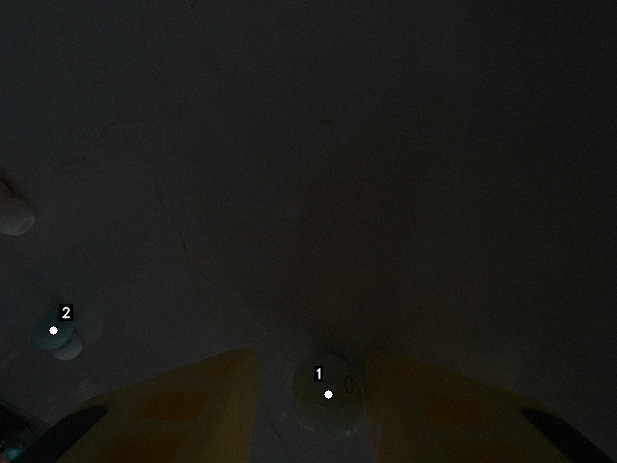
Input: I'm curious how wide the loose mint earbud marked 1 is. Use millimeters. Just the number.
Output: 17
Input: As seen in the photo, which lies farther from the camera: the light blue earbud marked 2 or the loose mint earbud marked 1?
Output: light blue earbud
